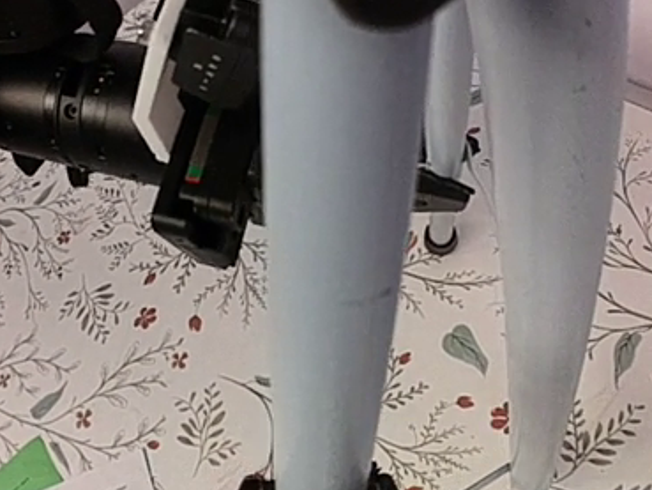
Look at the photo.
I'd like to know which is nearer the camera: the spot at (161, 344) or the spot at (30, 144).

The spot at (30, 144).

Determine whether the spot at (619, 434) is positioned at a distance of less than 10 cm from the camera.

No.

The spot at (264, 407) is how far from the camera?

Approximately 32.8 cm.

What's the camera's distance to the spot at (419, 469)?

Approximately 28.4 cm.

Estimate depth: the spot at (573, 489).

Approximately 25.5 cm.

If I'm looking through this camera, how far away is the spot at (138, 96)?

Approximately 16.7 cm.

